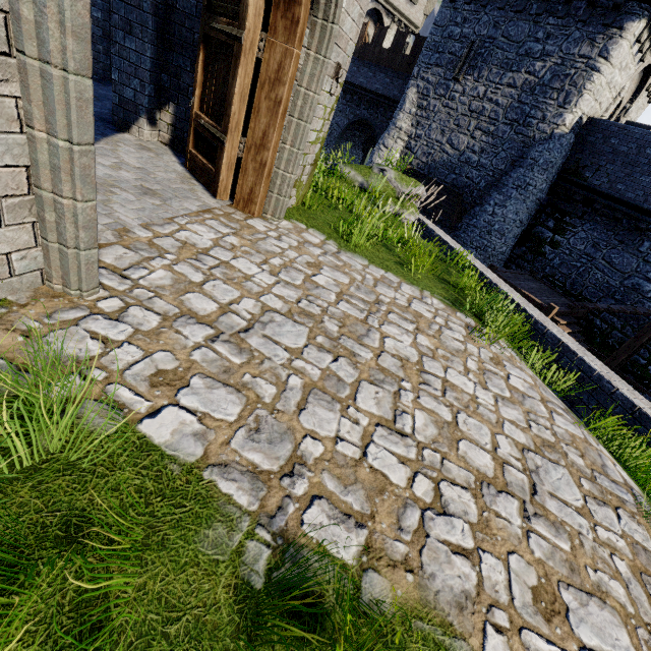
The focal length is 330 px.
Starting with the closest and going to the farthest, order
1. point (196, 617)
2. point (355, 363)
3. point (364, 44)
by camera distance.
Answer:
point (196, 617)
point (355, 363)
point (364, 44)

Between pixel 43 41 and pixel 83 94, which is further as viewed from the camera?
pixel 83 94

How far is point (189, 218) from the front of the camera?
4.33 metres

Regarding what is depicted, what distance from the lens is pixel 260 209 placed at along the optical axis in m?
5.25

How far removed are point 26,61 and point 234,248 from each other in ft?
8.08

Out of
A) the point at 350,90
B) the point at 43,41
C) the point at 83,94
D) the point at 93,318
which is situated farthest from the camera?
the point at 350,90

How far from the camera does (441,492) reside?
2344mm

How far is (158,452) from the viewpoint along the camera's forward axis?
1849 mm

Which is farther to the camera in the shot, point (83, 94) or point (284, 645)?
point (83, 94)

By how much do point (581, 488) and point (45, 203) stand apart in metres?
4.76

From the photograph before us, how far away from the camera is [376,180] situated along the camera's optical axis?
33.1ft

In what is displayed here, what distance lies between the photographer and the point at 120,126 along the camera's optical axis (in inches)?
245

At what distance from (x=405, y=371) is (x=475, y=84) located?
67.3 ft

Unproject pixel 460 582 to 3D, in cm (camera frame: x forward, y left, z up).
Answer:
(188, -78, -149)

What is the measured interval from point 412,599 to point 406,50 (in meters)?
35.5

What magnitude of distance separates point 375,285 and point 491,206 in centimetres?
1554

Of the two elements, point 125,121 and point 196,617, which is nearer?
point 196,617

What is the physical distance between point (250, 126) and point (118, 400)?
418 centimetres

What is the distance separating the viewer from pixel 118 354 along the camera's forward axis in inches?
88.9

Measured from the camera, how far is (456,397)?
10.8 feet

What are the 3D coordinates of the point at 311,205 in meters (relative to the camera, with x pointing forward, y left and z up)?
(6.48, 0.27, 2.38)

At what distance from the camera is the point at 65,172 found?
2020 millimetres

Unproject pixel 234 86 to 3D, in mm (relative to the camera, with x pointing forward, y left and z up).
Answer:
(4270, 1194, 3129)
